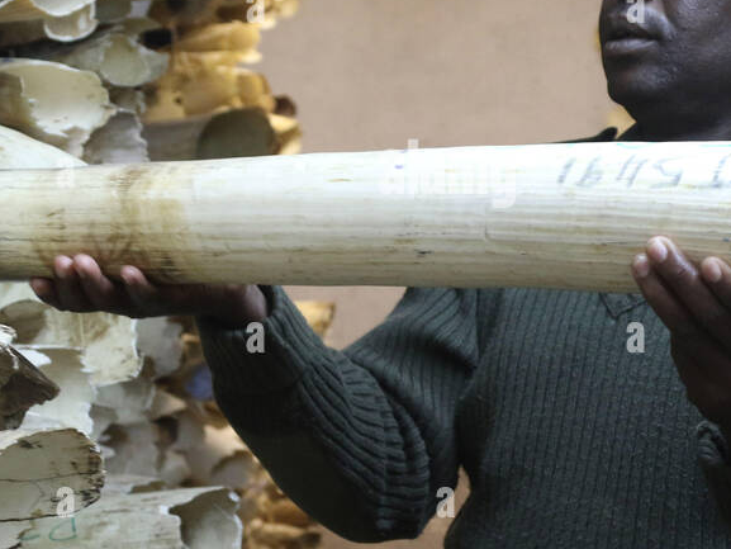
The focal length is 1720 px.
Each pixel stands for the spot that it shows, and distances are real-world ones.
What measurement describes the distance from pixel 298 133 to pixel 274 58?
363cm

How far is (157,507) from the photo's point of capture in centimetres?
260

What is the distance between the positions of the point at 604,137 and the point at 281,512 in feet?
15.3

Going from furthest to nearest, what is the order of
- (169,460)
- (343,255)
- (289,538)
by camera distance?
(289,538) → (169,460) → (343,255)

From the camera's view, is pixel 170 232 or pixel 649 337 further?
pixel 649 337

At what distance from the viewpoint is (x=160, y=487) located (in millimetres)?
4309

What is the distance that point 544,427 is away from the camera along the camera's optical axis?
7.14ft

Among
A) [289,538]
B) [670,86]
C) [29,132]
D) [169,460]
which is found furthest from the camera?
[289,538]

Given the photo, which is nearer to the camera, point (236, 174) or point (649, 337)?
point (236, 174)

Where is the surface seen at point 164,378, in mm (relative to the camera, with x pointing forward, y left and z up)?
(4688, 544, -281)

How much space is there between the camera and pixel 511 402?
222 cm

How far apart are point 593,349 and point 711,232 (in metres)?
0.85

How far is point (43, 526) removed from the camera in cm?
192

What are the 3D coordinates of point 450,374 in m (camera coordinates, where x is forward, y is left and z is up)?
(2.34, -0.12, -0.14)

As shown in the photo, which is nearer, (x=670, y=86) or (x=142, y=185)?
(x=142, y=185)

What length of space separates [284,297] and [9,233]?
39 cm

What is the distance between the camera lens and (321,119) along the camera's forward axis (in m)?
9.34

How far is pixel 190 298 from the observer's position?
5.56 ft

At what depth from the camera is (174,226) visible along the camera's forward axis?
1.56m

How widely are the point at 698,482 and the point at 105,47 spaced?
1.80 metres

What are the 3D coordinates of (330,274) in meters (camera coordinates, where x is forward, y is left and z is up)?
(1.51, 0.03, 0.00)

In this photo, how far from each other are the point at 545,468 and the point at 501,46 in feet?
24.3

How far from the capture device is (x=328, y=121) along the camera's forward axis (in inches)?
368
